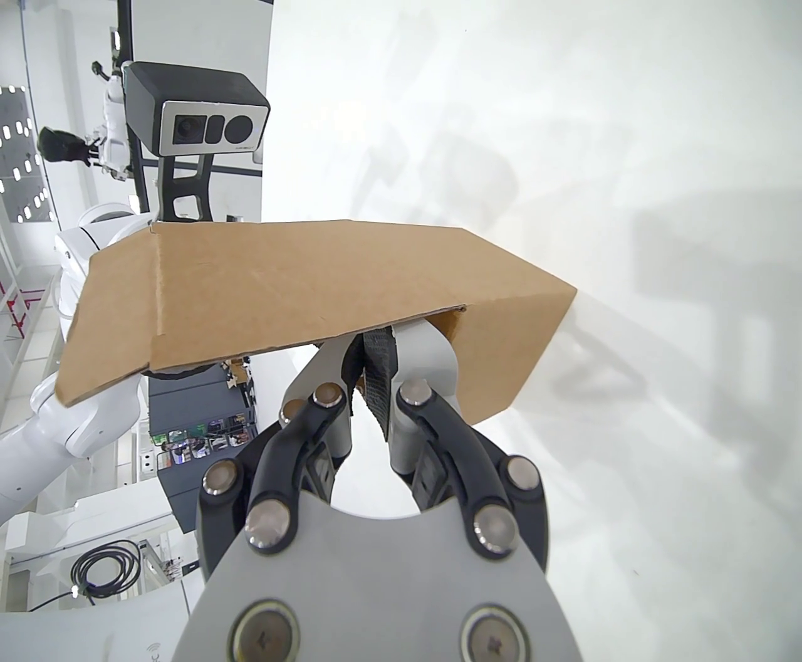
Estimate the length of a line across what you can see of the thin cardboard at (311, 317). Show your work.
Real size ≈ 17.6 cm
Edge pixels: (78, 307), (556, 328)
Size in pixels = √((556 − 78)² + (328 − 307)²) = 478 px
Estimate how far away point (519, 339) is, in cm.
13.2
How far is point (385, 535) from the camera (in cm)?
5.7
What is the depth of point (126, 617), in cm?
30.3
